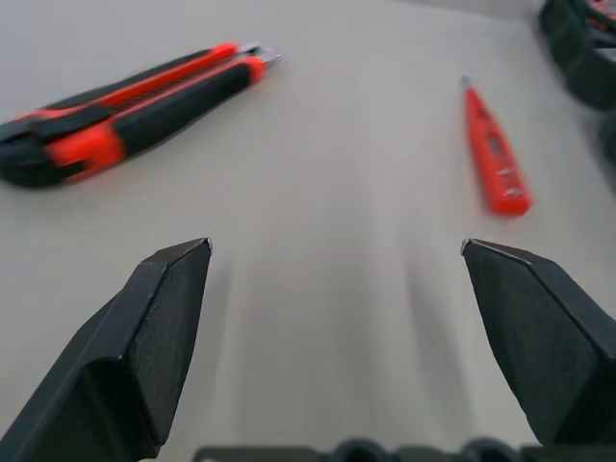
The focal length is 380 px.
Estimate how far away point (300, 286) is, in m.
0.134
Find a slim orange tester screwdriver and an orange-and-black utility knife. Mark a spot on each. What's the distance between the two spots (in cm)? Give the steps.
Slim orange tester screwdriver: pixel (493, 159), depth: about 17.7 cm
Orange-and-black utility knife: pixel (126, 115), depth: about 15.8 cm
Offset in the image plane: about 16.3 cm
Depth offset = 17.7 - 15.8 = 1.9 cm
Total distance = sqrt(offset in the image plane^2 + depth offset^2) = sqrt(16.3^2 + 1.9^2) = 16.4 cm
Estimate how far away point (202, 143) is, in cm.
17.0
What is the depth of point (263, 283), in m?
0.133
